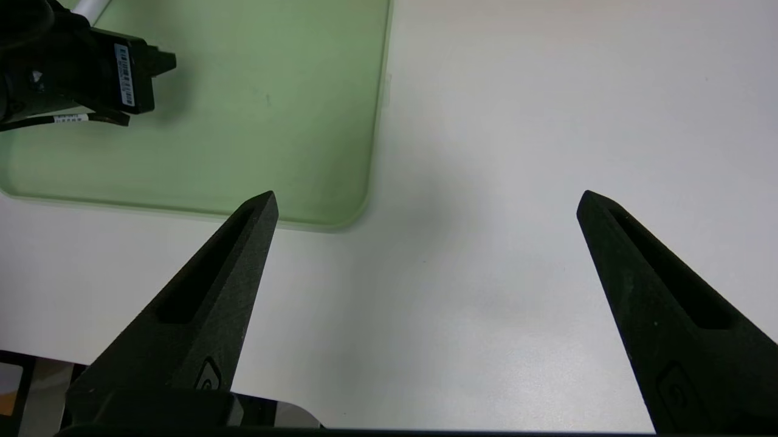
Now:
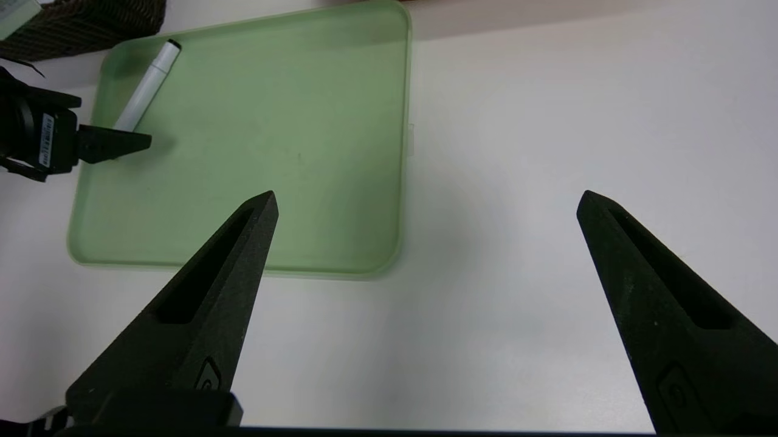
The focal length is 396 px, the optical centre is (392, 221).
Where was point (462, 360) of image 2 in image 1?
[420, 317]
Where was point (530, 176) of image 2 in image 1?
[503, 141]
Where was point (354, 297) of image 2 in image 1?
[316, 250]
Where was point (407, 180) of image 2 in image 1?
[379, 135]
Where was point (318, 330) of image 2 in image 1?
[276, 281]
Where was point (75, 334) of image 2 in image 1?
[4, 273]
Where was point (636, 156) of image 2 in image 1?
[605, 131]
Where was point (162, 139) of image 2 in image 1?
hidden
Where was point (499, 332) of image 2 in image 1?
[458, 292]
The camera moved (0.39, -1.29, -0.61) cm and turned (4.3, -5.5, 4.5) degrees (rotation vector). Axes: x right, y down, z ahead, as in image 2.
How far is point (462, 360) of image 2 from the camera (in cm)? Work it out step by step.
In image 1: (420, 317)
Lens distortion: small
Corrected for the turn = (420, 317) rotated by (-4.3, 5.5, -4.5) degrees = (469, 346)
Disparity in y = 346 - 360 = -14 px
Pixels from centre = 346 - 221 = 125 px
Depth = (focal length × move down - pixels from centre × move ahead) / disparity = (396 × (-1.29) - 125 × (-0.61)) / (-14) = (-510.84 - (-76.25)) / (-14) = -434.59 / (-14) = 31.0 cm
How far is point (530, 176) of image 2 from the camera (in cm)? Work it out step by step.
In image 1: (503, 141)
Lens distortion: small
Corrected for the turn = (503, 141) rotated by (-4.3, 5.5, -4.5) degrees = (538, 159)
Disparity in y = 159 - 176 = -17 px
Pixels from centre = 159 - 221 = -62 px
Depth = (focal length × move down - pixels from centre × move ahead) / disparity = (396 × (-1.29) - (-62) × (-0.61)) / (-17) = (-510.84 - 37.82) / (-17) = -548.66 / (-17) = 32.3 cm
